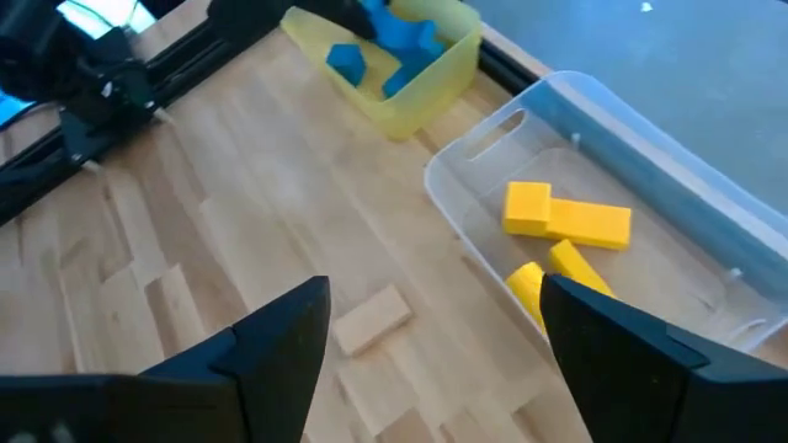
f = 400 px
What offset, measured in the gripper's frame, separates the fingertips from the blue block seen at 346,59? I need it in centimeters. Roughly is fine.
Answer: left 7, up 7, forward 36
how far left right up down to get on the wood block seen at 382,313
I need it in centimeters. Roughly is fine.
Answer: left 3, down 12
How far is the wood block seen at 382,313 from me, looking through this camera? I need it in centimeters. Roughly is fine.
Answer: 32
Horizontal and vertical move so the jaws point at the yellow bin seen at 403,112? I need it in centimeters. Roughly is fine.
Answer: left 1, up 2
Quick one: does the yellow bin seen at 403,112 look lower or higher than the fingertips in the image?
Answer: Higher
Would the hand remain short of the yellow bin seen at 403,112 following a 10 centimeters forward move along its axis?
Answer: Yep
